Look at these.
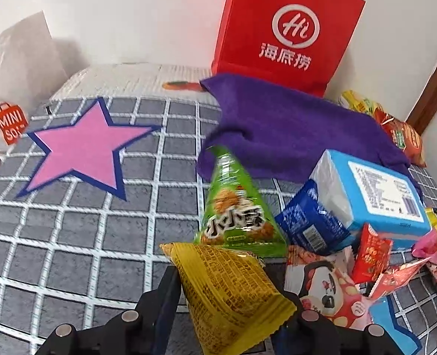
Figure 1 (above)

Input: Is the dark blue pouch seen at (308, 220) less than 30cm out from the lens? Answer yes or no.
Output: Yes
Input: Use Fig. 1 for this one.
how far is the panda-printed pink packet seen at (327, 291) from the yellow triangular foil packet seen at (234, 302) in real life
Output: Somewhere around 8.4cm.
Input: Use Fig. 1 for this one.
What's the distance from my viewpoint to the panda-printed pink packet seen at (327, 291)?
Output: The camera is 12.4cm from the panda-printed pink packet seen at (327, 291).
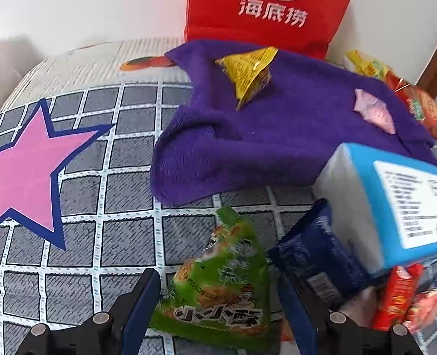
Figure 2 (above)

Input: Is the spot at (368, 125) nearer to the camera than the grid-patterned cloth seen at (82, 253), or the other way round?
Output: Looks like the grid-patterned cloth seen at (82, 253).
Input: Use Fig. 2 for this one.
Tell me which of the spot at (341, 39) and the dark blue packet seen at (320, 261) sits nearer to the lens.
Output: It's the dark blue packet seen at (320, 261).
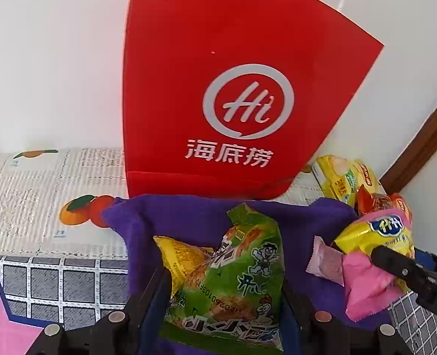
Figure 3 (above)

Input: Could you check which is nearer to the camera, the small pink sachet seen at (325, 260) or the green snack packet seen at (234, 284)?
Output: Should be the green snack packet.
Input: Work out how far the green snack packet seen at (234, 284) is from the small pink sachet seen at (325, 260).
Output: It's about 22.3cm.
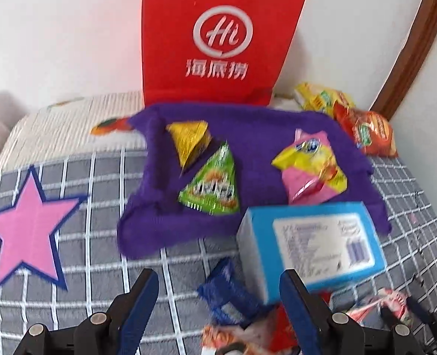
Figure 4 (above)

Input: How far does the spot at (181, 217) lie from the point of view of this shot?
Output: Its depth is about 21.3cm.
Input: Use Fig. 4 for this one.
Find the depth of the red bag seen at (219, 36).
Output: 28.4cm, roughly.
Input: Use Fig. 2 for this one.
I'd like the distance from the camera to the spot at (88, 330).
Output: I'd estimate 5.6cm.
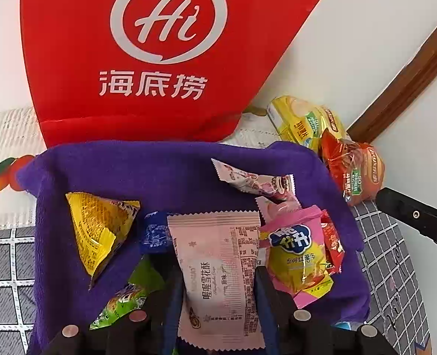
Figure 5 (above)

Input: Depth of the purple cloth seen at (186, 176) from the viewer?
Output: Roughly 23.3cm.
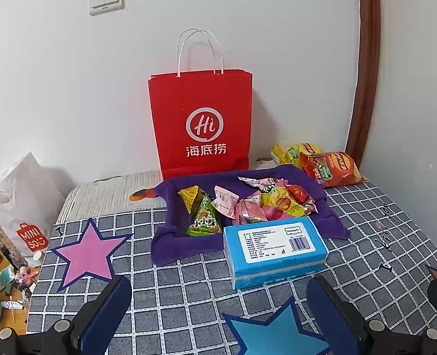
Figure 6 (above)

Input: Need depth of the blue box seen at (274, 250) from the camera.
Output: The camera is 32.1cm from the blue box seen at (274, 250).
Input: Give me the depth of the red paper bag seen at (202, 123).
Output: I'd estimate 50.5cm.
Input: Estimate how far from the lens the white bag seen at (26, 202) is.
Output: Its depth is about 42.9cm.
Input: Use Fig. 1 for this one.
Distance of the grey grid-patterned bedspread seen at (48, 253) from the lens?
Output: Depth: 13.8cm.
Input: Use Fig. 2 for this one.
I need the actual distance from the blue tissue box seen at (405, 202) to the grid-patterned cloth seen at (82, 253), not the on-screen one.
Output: Looks like 22.1cm.
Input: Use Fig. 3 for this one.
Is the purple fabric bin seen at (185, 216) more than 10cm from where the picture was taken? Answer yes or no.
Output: Yes
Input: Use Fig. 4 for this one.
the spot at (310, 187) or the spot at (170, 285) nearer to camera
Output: Going with the spot at (170, 285).
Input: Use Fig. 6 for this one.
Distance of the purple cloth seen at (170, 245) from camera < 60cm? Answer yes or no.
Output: Yes
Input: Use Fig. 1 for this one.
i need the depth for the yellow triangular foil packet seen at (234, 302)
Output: The depth is 7.8cm.
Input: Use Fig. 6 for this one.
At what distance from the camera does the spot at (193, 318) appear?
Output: I'd estimate 27.9cm.
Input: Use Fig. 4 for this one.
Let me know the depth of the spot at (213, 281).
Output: The spot at (213, 281) sits about 18.6cm away.
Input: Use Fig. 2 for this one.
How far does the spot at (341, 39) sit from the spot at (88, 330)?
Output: My estimate is 58.7cm.
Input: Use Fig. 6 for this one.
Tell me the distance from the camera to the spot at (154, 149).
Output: The camera is 63.1cm from the spot at (154, 149).
